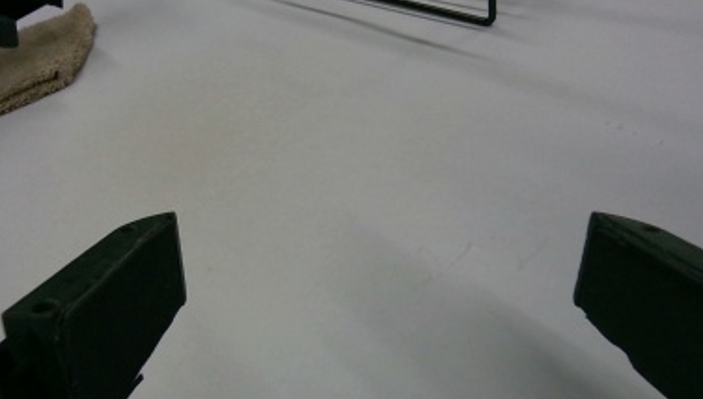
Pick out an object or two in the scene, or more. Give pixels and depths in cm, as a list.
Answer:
- towel (17, 66): 36.5 cm

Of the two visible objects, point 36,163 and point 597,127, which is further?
point 36,163

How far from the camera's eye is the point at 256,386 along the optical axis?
138 mm

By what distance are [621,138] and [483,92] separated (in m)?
0.06

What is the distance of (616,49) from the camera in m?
0.19

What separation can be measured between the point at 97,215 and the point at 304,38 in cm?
17.1

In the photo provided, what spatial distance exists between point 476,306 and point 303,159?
4.28 inches

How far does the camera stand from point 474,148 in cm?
17.8

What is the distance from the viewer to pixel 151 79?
0.983 feet

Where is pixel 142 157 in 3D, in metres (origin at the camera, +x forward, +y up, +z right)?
(0.240, 0.025, -0.126)

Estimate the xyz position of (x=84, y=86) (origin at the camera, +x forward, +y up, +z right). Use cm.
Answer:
(32.4, 9.3, -21.9)

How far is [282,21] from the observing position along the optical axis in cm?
30.0

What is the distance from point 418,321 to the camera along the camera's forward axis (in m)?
0.14

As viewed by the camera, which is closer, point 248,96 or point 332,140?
point 332,140

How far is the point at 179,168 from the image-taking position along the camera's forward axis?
0.22 metres

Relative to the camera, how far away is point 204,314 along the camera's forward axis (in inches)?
6.36

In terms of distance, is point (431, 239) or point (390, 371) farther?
point (431, 239)

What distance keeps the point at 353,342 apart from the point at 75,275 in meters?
0.10
